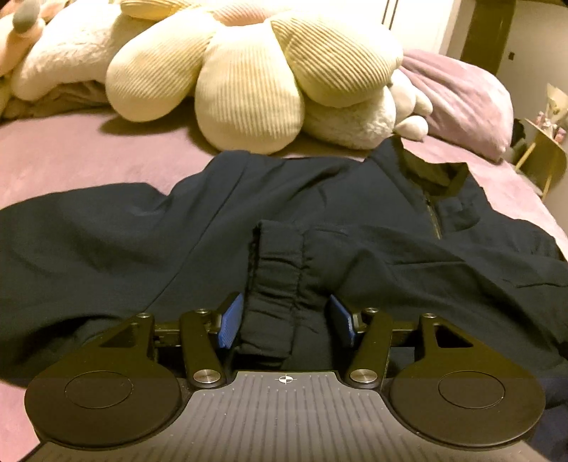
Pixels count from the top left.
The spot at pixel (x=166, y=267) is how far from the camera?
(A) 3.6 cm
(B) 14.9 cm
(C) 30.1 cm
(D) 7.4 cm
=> B
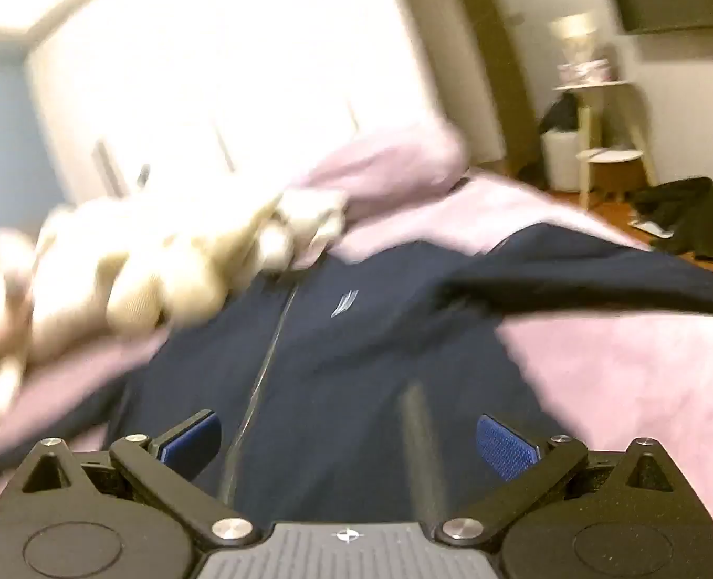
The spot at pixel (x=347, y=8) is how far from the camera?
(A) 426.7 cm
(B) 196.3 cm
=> B
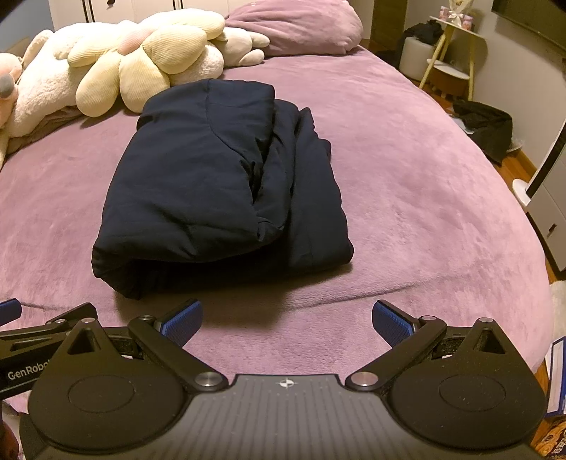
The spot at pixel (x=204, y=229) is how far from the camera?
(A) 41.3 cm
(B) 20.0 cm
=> B
